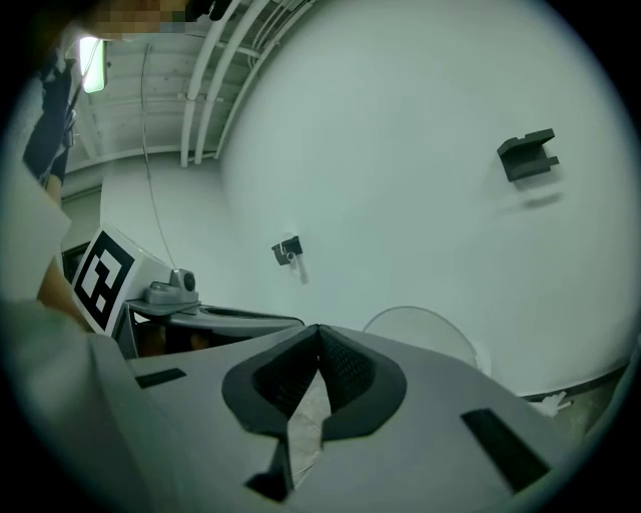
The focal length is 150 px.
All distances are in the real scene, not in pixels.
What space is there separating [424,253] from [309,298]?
718 mm

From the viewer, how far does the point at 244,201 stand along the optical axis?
4.148ft

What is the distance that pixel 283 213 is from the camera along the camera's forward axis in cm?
91.9

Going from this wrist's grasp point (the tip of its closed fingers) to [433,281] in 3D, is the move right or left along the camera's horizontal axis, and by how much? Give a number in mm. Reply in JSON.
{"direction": "right", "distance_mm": 407}

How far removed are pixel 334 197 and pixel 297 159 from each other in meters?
0.320

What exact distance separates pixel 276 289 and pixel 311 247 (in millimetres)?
619

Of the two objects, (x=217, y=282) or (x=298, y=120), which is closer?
(x=298, y=120)

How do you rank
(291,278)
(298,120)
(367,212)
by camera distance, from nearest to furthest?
(367,212) → (298,120) → (291,278)

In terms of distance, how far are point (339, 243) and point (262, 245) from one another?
76.6 cm

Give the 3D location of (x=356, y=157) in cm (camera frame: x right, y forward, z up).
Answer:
(14.4, 53.4, 38.0)

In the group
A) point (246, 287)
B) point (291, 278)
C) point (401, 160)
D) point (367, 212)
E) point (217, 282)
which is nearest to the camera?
point (401, 160)

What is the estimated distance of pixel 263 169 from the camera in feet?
3.139

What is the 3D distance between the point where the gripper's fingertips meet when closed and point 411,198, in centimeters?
52.1

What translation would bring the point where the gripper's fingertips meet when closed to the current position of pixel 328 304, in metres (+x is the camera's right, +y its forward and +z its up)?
(0.055, 0.754, -0.246)

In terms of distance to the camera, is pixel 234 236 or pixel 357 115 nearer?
pixel 357 115

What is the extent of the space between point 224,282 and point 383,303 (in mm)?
1574

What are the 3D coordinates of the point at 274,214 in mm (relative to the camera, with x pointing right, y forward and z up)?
(-306, 988, 262)

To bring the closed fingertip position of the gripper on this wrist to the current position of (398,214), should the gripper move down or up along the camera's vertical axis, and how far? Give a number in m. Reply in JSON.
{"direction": "up", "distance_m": 0.190}

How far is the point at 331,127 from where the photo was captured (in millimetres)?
559

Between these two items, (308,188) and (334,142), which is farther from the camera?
(308,188)

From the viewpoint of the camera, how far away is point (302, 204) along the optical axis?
2.601 ft

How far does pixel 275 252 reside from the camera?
92.6cm

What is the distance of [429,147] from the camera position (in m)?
0.358

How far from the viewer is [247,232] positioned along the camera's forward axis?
4.487ft

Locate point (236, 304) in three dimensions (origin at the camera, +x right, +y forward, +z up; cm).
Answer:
(-92.2, 150.8, -56.4)

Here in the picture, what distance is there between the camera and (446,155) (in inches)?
13.07

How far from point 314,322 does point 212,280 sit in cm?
119.6
